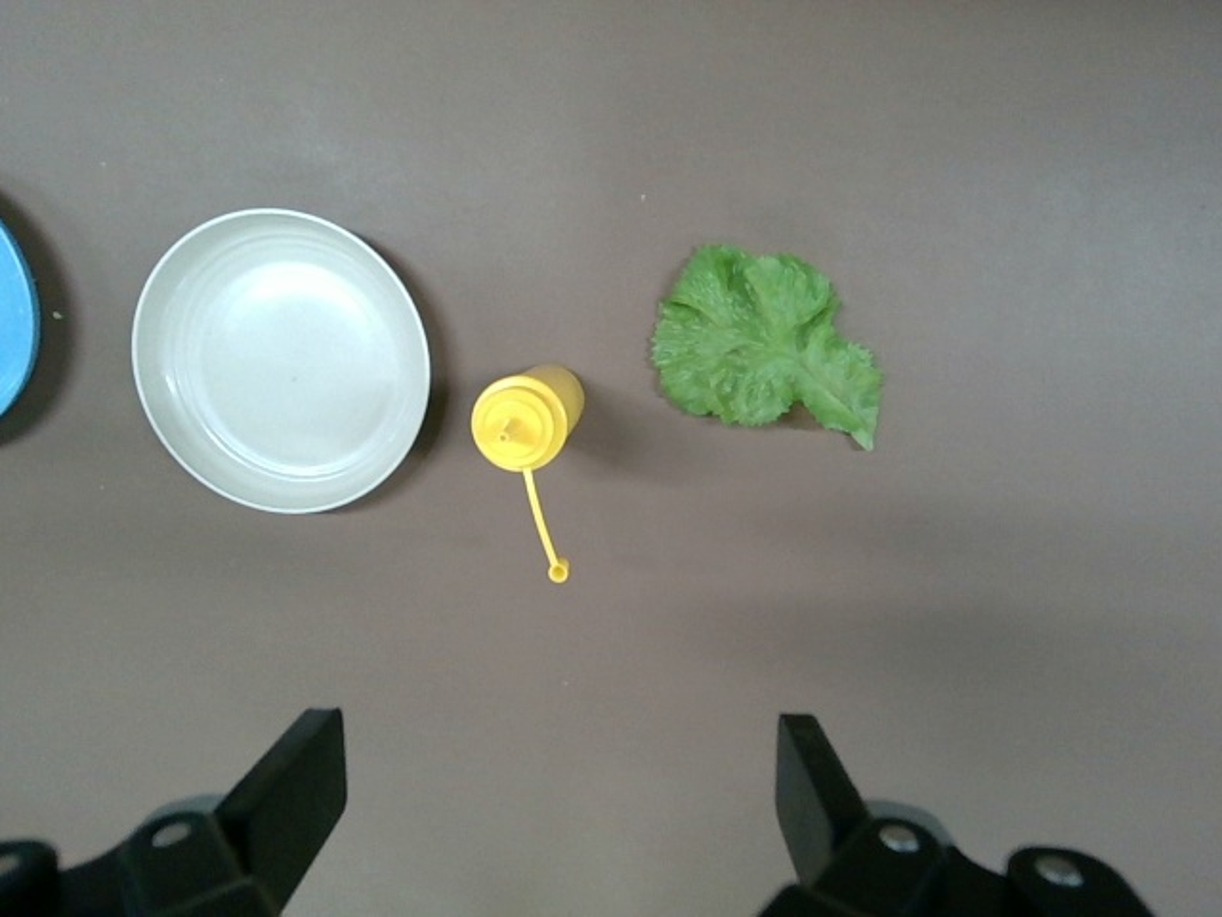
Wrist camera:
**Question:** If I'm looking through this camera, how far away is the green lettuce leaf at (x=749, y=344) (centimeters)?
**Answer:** 48.0 centimeters

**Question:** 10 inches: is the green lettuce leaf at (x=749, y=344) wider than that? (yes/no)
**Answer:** No

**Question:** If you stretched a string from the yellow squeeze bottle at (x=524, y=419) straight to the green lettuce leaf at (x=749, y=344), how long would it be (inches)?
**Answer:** 7.5 inches

